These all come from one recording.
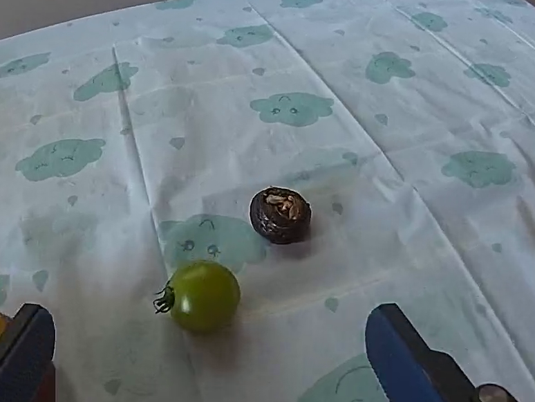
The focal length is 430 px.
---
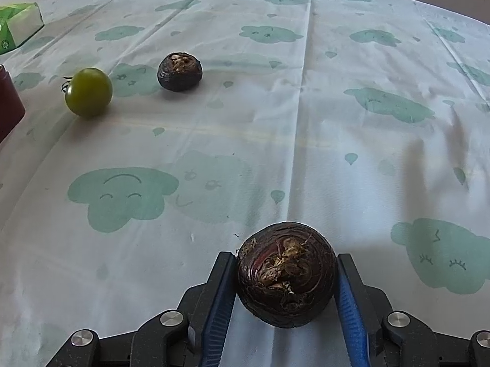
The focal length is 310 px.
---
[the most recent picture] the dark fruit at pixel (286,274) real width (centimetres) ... 3.6
